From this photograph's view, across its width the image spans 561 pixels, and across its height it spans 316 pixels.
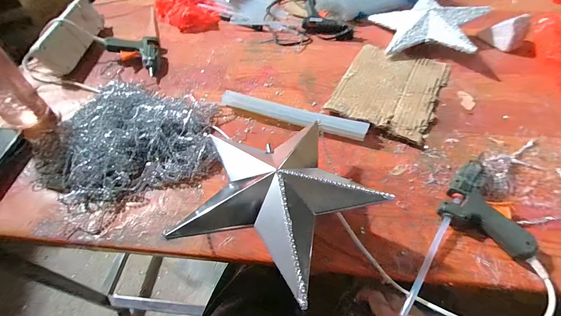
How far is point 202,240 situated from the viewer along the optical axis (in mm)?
400

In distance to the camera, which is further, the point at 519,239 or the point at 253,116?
the point at 253,116

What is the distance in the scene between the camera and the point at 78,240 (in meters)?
0.412

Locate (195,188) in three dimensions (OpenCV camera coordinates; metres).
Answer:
(-0.135, 0.049, 0.457)

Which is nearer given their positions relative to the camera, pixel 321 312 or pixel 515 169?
pixel 515 169

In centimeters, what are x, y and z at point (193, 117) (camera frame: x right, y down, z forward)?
(-15.7, -7.3, 51.8)

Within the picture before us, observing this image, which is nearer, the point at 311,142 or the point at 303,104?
the point at 311,142

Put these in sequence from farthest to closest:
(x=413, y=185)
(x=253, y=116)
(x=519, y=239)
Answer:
1. (x=253, y=116)
2. (x=413, y=185)
3. (x=519, y=239)

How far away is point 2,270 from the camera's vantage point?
24.82 inches

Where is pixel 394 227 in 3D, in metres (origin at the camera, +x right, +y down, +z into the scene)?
(0.160, 0.097, 0.400)

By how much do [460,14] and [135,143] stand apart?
72.7 centimetres

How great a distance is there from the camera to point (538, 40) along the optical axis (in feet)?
1.960

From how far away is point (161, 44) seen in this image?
2.492 feet

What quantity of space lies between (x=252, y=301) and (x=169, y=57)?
0.609 metres

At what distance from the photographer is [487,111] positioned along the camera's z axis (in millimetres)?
531

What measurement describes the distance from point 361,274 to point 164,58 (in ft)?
2.113

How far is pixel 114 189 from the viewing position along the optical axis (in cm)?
44.3

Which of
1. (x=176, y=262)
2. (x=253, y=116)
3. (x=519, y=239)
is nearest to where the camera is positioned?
(x=519, y=239)

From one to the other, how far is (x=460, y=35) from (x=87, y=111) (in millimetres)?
775

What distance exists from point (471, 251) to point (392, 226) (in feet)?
0.327

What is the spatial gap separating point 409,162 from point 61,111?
70.6 cm

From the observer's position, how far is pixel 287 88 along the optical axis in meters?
0.608

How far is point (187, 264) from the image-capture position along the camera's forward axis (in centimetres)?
116.4
